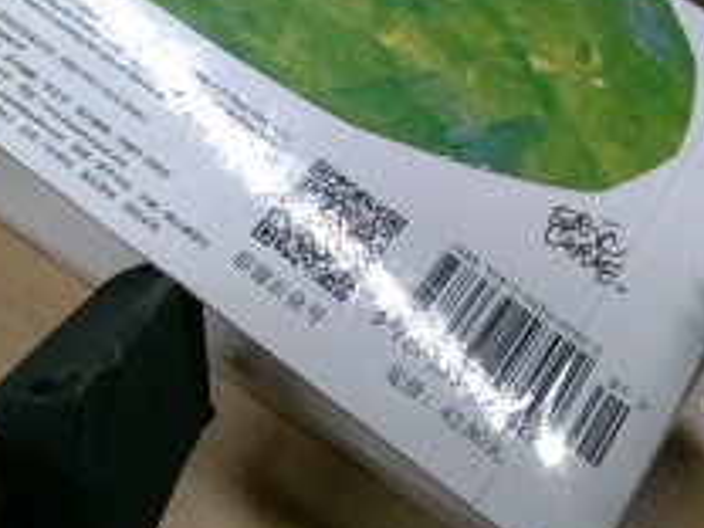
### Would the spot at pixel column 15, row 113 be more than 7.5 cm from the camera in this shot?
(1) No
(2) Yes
2

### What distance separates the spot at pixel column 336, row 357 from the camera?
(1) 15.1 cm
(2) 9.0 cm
2

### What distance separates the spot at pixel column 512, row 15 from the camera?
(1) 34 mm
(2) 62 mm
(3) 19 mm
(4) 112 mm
4

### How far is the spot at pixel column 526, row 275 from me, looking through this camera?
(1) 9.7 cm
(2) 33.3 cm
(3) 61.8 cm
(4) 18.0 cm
1

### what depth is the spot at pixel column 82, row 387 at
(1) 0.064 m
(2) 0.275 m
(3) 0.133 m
1

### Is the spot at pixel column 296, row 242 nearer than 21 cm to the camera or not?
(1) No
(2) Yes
2

